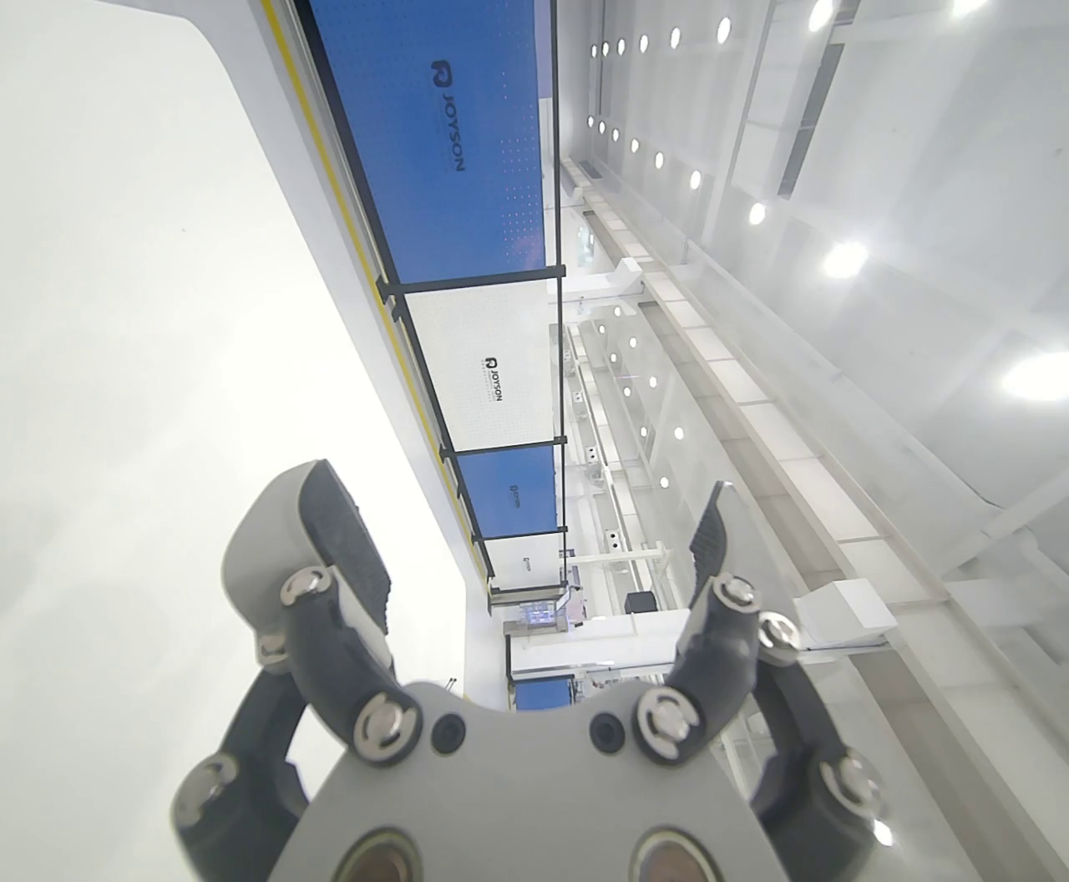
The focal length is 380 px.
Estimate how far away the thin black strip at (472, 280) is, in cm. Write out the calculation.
Actual span ≈ 96.9 cm
Opposite edges: (379, 289), (565, 273)
Span in pixels = √((565 − 379)² + (289 − 273)²) = 187 px
Distance = focal length × actual span / span in pixels = 380 × 96.9 / 187 = 196.9 cm
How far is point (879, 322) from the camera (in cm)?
314.2
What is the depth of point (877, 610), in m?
2.813
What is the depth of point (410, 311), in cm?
205.9
